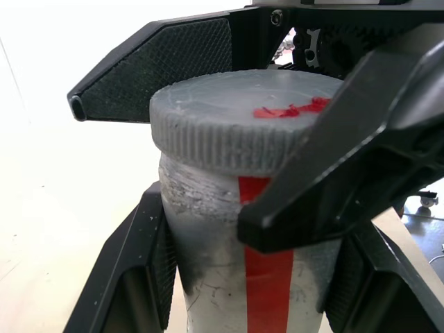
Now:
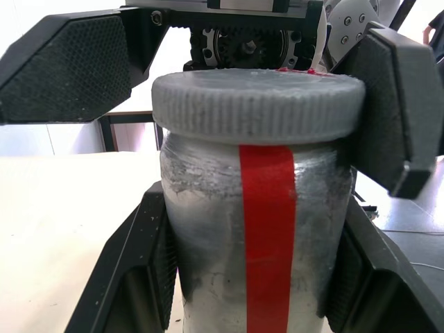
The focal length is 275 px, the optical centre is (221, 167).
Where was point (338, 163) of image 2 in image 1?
moved
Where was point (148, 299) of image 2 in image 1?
on the gripper
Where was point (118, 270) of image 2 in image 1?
on the gripper
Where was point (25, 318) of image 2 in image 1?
hidden
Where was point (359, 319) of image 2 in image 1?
on the gripper
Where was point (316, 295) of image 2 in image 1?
on the gripper
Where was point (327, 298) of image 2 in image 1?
on the gripper
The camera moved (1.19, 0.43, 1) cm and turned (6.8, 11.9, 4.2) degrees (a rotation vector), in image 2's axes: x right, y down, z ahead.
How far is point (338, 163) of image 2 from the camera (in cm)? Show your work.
Match in image 1: it moved, so can't triangulate
Depth ≈ 5.8 cm
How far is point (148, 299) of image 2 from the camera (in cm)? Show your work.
Match in image 1: it moves with the camera, so can't triangulate
Depth ≈ 6.2 cm
